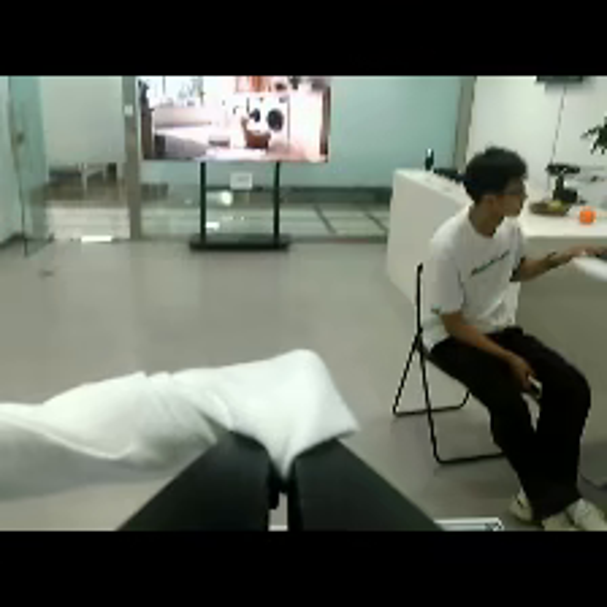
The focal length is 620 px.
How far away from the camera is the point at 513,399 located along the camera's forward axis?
1821 mm

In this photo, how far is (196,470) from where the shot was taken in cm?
11.9

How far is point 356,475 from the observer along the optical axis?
4.69 inches

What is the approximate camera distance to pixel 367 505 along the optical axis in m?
0.11

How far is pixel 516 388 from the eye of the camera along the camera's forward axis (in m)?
1.82

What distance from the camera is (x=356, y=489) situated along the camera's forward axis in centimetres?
11.3
